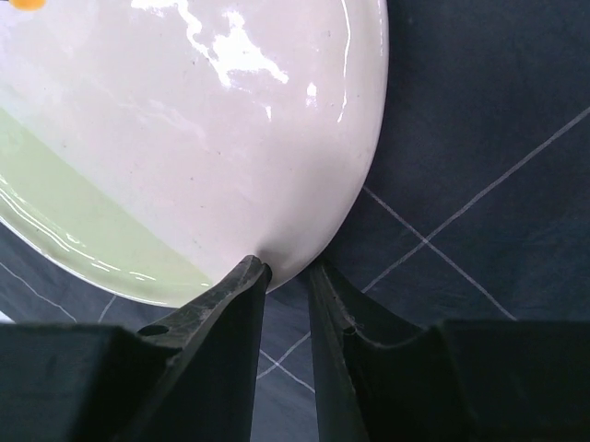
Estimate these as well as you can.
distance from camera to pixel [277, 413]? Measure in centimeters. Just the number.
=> 20.3
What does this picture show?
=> A black two-fingered gripper is at the rim of a glossy white and pale green plate on a dark surface marked with thin, pale crossing lines.
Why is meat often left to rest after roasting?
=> Resting helps the meat keep its juices when it is cut.
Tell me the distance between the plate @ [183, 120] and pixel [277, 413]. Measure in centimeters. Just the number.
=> 16.5
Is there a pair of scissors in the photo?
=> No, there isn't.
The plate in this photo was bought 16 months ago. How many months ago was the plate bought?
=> It was bought 16 months ago.
